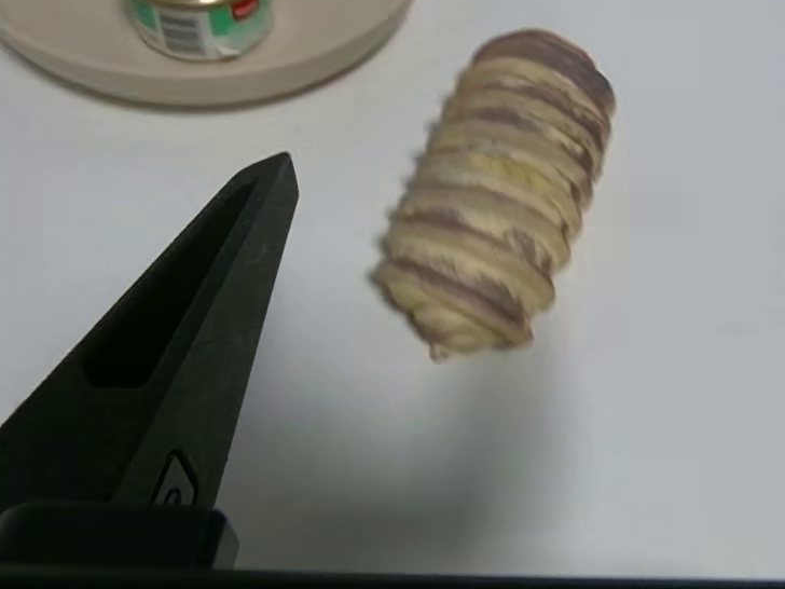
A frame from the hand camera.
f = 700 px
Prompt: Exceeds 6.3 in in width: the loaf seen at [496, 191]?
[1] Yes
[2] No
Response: 2

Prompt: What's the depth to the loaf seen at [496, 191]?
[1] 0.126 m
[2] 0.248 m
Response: 2

